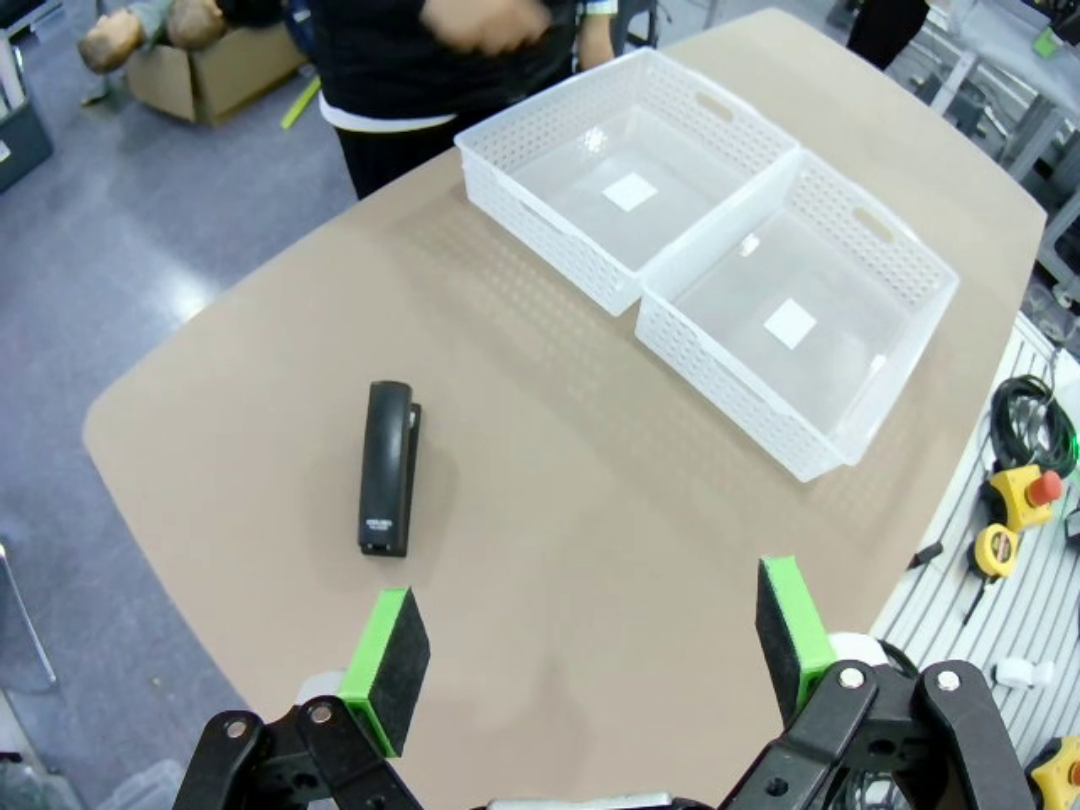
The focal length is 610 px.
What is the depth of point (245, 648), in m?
0.377
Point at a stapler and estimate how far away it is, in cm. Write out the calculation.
Position in the image: (388, 468)
Endpoints: (379, 556), (397, 381)
Apparent span = √((397 - 379)² + (556 - 381)²) = 176 px
Real span ≈ 11.9 cm
Depth = focal length · real span / apparent span = 610 · 11.9 / 176 = 41.2 cm
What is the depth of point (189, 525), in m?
0.409
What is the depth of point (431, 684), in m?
0.385
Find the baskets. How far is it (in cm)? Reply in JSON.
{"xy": [633, 171], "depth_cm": 61.1}
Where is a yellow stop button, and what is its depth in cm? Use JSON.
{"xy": [1021, 498], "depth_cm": 58.2}
